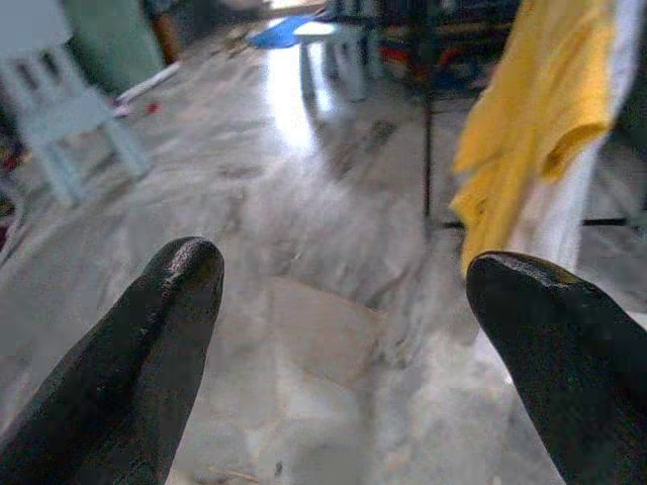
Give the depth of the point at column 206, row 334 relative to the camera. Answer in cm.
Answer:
Approx. 9.4 centimeters.
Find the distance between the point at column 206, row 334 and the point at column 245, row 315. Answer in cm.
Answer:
Approx. 95.0 centimeters.
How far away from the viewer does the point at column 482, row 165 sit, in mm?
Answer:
Approx. 588 millimeters.
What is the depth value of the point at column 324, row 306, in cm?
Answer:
Approx. 101.0 centimeters.
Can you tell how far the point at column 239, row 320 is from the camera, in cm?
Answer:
Approx. 100.7 centimeters.
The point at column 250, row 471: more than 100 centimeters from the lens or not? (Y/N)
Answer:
N.
